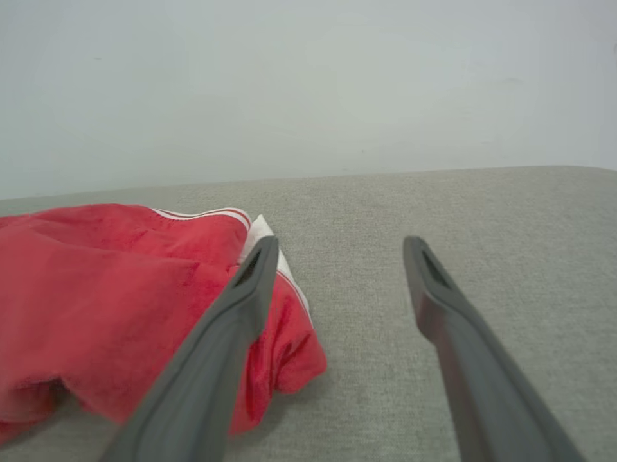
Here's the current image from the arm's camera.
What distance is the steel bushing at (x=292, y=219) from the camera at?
I can't find the steel bushing in this picture.
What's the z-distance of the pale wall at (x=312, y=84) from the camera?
49.4 cm
